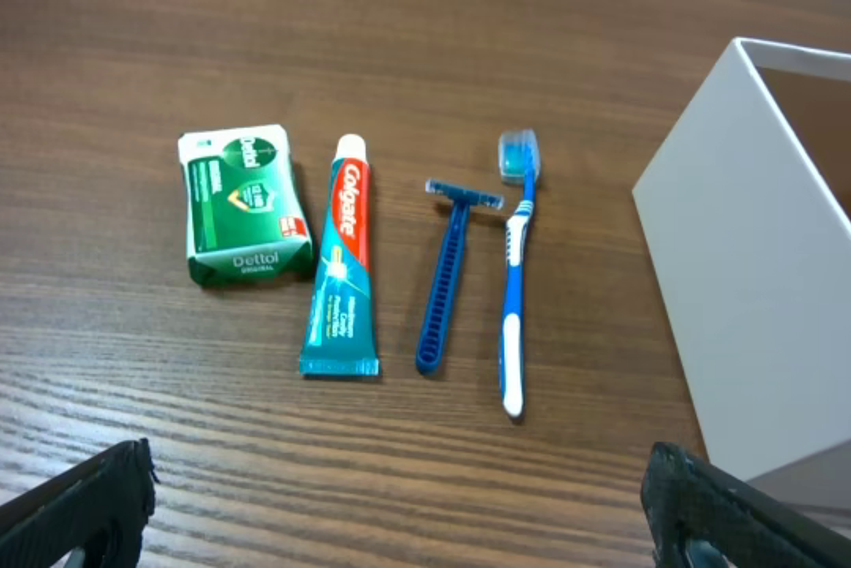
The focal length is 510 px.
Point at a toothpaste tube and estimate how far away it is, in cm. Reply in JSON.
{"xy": [339, 352], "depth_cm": 22.5}
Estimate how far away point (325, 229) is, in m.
0.26
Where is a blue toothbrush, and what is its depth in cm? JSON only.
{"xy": [517, 142], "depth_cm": 32.3}
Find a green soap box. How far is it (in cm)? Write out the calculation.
Location: (248, 229)
Endpoints: (188, 211), (297, 197)
Size in the image = √((297 - 188)² + (211 - 197)²) = 110 px
Real size ≈ 5.1 cm
Depth = focal length × real size / size in the image = 510 × 5.1 / 110 = 23.6 cm
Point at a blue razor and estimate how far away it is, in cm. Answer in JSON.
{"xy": [468, 198], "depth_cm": 28.5}
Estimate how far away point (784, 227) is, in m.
0.20
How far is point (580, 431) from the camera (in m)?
0.23
